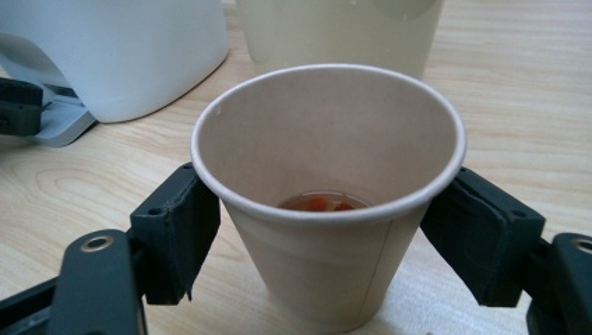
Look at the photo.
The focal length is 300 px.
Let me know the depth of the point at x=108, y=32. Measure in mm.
205mm.
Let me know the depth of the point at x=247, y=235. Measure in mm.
72mm.
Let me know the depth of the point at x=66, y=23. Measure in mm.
191mm.
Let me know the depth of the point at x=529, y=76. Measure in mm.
246mm.
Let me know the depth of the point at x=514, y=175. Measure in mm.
171mm.
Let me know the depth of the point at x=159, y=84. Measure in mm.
248mm.
